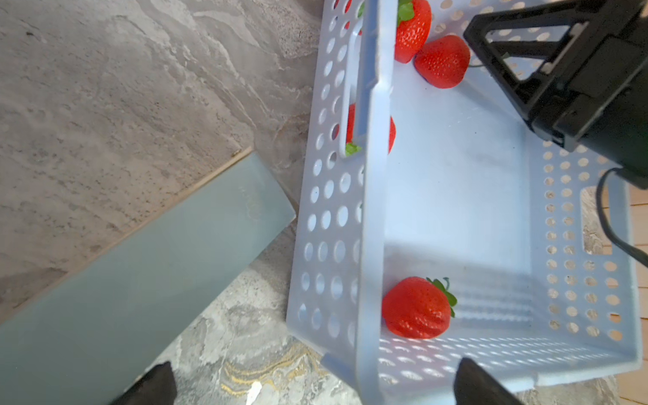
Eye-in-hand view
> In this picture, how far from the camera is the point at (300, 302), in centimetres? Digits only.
14.8
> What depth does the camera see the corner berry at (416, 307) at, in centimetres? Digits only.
18.7
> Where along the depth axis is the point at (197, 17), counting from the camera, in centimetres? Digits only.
15.8
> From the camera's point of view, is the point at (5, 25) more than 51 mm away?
yes
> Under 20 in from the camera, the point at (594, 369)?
yes
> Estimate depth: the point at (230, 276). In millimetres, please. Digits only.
101
